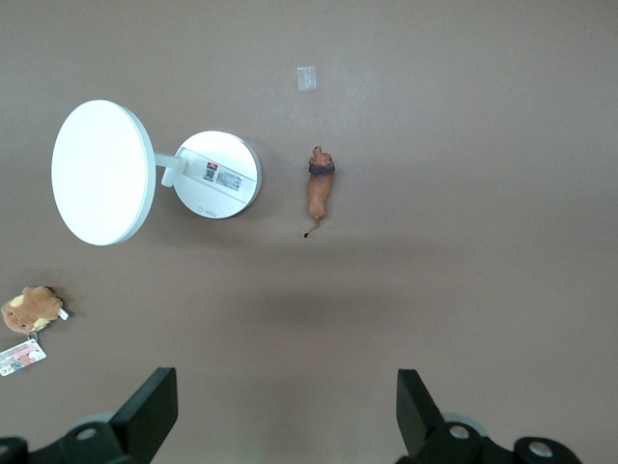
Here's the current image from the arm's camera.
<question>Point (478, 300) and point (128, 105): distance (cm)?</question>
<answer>Just about 58 centimetres.</answer>
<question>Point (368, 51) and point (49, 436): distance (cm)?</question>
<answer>Just about 80 centimetres.</answer>
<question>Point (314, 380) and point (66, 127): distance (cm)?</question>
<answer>Just about 48 centimetres.</answer>
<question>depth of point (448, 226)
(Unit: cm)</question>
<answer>Approximately 54 centimetres.</answer>
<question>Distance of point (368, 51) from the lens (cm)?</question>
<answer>Roughly 50 centimetres.</answer>
